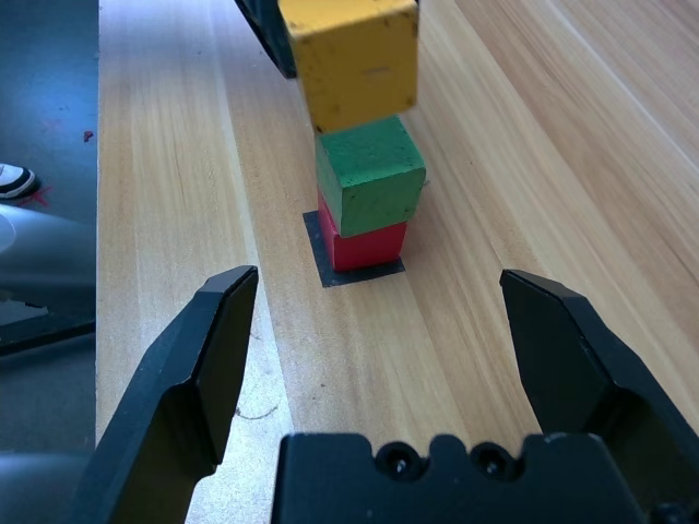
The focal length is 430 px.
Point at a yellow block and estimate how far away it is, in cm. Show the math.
Location: (355, 46)
Edge pixels: (296, 66), (416, 66)
Size in pixels = 416 - 296 = 120 px
Physical size ≈ 4.0 cm
Depth = focal length × physical size / size in pixels = 430 × 4.0 / 120 = 14.3 cm
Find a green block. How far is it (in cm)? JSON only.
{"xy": [369, 166], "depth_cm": 18.4}
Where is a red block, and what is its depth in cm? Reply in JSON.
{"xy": [372, 248], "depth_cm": 23.3}
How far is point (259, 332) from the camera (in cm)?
22.8
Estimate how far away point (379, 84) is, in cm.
14.5
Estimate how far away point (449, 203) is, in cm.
27.4
